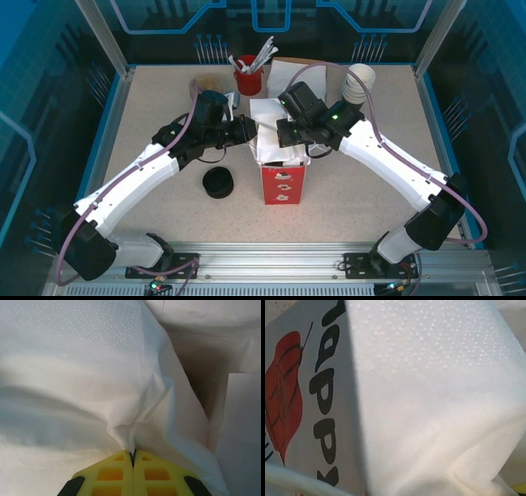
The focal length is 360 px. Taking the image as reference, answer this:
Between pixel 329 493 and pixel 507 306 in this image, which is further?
pixel 507 306

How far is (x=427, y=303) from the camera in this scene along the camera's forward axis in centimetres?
9.1

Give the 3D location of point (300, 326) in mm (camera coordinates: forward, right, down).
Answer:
(129, -35, -26)

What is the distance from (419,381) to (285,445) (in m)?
0.068

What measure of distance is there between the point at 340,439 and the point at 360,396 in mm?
25

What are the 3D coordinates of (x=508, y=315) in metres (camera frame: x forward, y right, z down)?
(0.167, 0.048, -0.036)

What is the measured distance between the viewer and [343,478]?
94 millimetres

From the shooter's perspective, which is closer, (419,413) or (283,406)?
(419,413)

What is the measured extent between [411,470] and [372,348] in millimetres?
28

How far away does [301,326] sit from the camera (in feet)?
0.417

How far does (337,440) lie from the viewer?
0.099m

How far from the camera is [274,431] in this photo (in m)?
0.140

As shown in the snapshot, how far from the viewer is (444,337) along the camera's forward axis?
92mm

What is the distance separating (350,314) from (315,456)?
0.051m

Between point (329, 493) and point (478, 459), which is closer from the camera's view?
point (329, 493)

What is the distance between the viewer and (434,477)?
8.7cm

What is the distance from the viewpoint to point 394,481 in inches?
3.10

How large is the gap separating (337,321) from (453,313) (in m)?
0.033

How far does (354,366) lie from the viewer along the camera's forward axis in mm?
77

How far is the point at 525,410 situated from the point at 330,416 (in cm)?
5.5

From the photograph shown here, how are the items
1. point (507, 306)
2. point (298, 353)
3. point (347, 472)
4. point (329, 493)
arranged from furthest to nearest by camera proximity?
point (507, 306), point (298, 353), point (347, 472), point (329, 493)

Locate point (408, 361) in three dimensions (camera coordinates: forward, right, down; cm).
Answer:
(8.4, 0.3, -0.8)

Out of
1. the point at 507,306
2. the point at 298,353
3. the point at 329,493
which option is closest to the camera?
the point at 329,493
